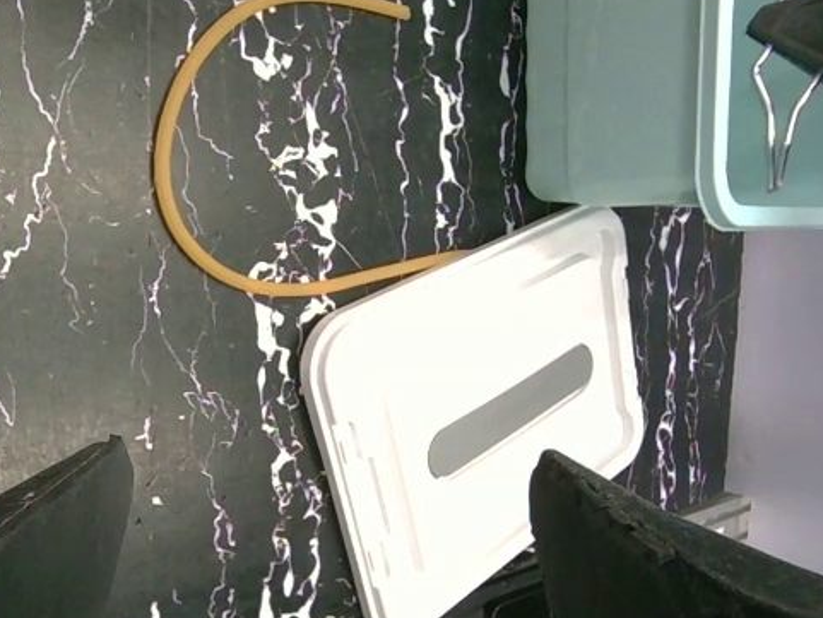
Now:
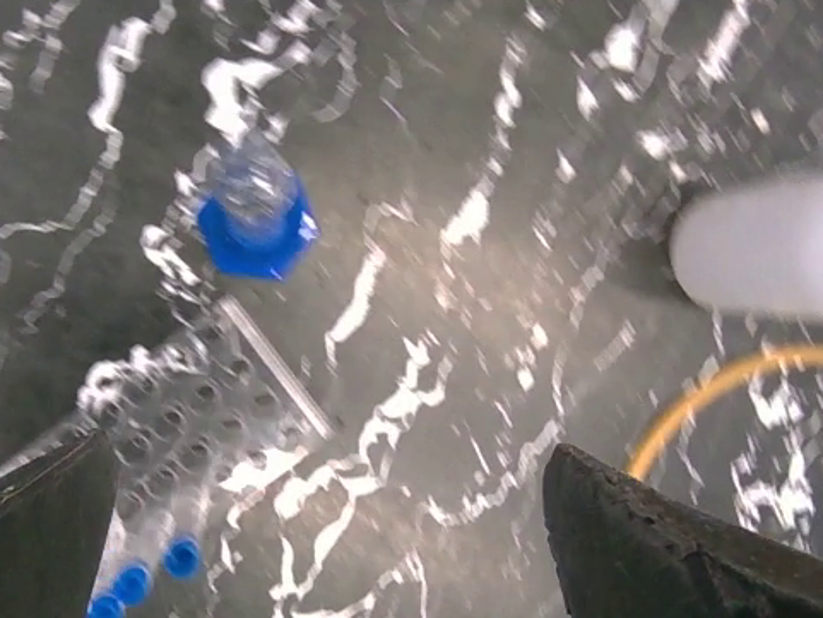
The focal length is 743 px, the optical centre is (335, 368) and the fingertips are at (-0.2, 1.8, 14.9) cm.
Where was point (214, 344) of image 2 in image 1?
out of view
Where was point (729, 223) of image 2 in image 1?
out of view
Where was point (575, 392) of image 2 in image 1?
[60, 93]
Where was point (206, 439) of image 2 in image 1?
out of view
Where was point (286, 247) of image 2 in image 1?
out of view
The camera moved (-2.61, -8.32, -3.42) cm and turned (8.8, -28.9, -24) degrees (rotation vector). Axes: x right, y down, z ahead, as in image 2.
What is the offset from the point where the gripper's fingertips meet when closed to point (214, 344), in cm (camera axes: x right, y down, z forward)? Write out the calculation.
Same point in image 1: out of view, so can't triangulate
Depth ≈ 33.7 cm
Right of the camera = (x - centre x) × depth / focal length = (214 - 335) × 33.7 / 743 = -5.5 cm
Down from the camera = (y - centre y) × depth / focal length = (344 - 368) × 33.7 / 743 = -1.1 cm
Offset = (right, down, depth) - fingertips = (-5.5, -1.1, 33.7) - (-0.2, 1.8, 14.9) = (-5.3, -2.9, 18.8) cm
Would the fingertips close on that exact spot? no
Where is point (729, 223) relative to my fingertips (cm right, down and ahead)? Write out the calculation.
Same point in image 1: out of view, so can't triangulate
Depth ≈ 32.4 cm
Right of the camera ≈ 17.4 cm
Down from the camera ≈ -6.4 cm
Offset = (right, down, depth) - fingertips = (17.4, -6.4, 32.4) - (-0.2, 1.8, 14.9) = (17.6, -8.2, 17.5) cm
Would the fingertips close on that exact spot? no
